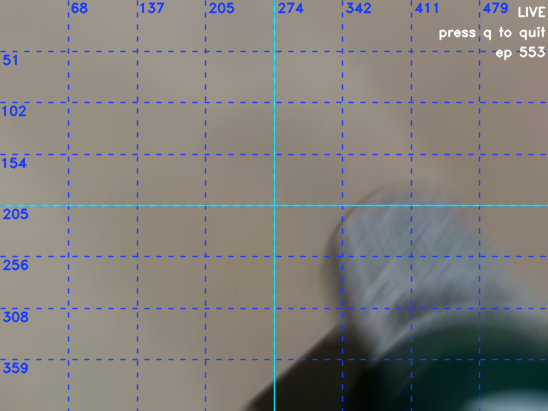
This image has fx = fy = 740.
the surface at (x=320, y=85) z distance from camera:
21 centimeters
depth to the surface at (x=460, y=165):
21 centimeters
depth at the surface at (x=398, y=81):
21 centimeters
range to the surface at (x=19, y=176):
22 centimeters
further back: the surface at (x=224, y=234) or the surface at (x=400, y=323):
the surface at (x=224, y=234)
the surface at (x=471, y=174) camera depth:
22 centimeters
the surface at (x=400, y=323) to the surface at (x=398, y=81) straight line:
13 centimeters
